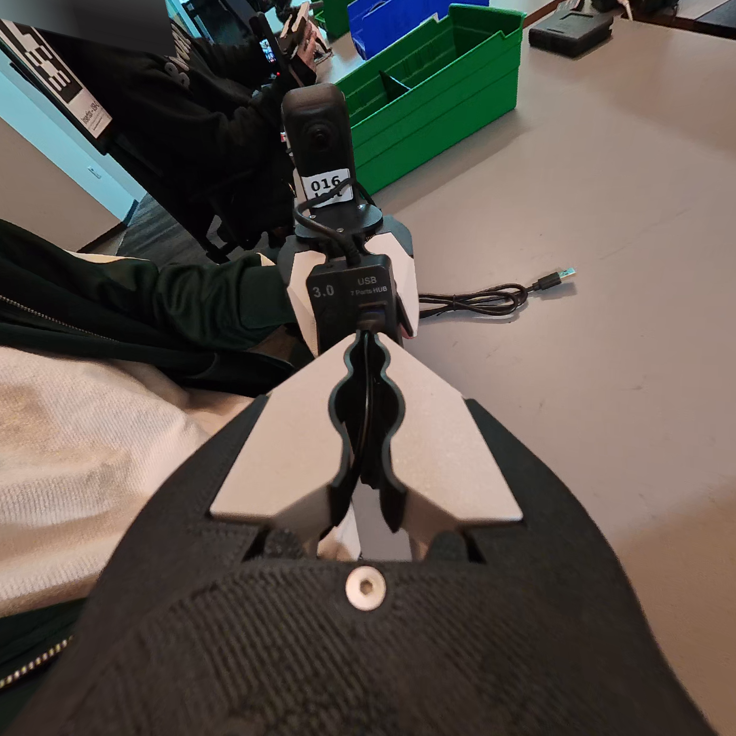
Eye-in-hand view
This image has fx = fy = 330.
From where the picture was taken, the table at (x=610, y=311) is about 279 millimetres away.
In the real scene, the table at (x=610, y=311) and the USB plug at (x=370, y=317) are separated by 239 millimetres, point to point.
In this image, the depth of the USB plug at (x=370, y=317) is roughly 164 millimetres.
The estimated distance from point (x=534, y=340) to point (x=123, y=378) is 379 millimetres.
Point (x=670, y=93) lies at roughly 375 millimetres from the camera.
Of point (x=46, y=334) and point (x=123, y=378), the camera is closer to point (x=46, y=334).
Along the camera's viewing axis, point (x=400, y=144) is 470 millimetres out.
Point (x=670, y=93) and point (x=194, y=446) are 647 millimetres apart.
